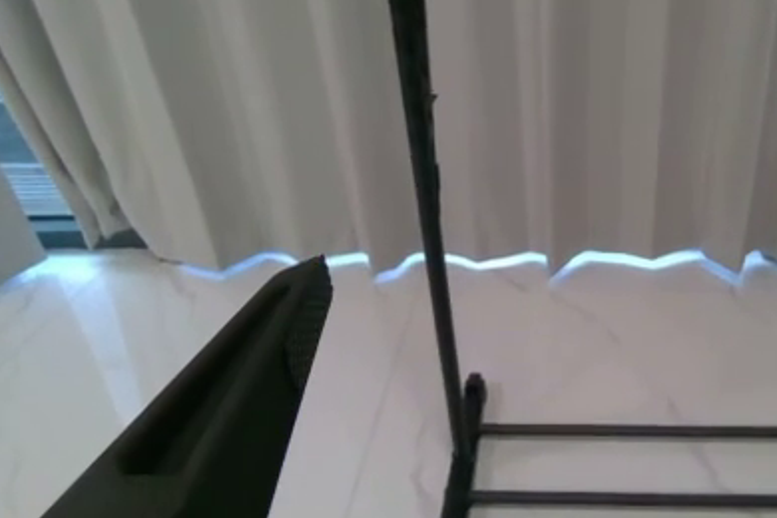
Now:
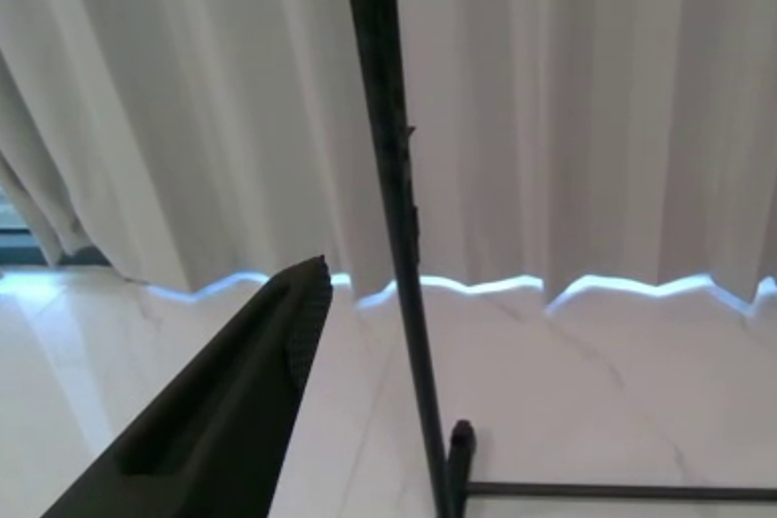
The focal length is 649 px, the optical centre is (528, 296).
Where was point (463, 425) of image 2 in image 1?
[475, 377]
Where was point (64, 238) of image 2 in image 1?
[103, 221]
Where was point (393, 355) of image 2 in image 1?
[409, 322]
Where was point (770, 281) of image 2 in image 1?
[756, 254]
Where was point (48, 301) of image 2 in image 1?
[87, 281]
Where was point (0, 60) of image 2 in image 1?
[52, 56]
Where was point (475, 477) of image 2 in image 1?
[487, 420]
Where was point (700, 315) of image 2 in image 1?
[692, 286]
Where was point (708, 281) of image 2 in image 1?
[699, 255]
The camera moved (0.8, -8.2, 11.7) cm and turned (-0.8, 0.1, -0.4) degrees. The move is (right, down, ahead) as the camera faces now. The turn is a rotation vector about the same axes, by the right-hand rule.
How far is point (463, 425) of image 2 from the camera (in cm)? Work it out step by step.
In image 1: (475, 377)
Lens distortion: small
With the camera's turn undone = (475, 377) rotated by (0.8, -0.1, 0.4) degrees = (473, 367)
Shift in y = 367 - 425 = -58 px
Pixels from centre = 367 - 296 = 71 px
Depth = (focal length * move down - pixels from centre * move ahead) / shift = (649 * (-8.2) - 71 * 11.7) / (-58) = (-5321.8 - 830.7) / (-58) = -6152.5 / (-58) = 106.1 cm
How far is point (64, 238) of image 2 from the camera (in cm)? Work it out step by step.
In image 1: (103, 221)
Lens distortion: small
With the camera's turn undone = (103, 221) rotated by (0.8, -0.1, 0.4) degrees = (101, 209)
Shift in x = 101 - 64 = 37 px
Pixels from centre = 101 - 528 = -427 px
Depth = (focal length * move right - pixels from centre * move ahead) / shift = (649 * 0.8 - (-427) * 11.7) / 37 = (519.2 - (-4995.9)) / 37 = 5515.1 / 37 = 149.1 cm
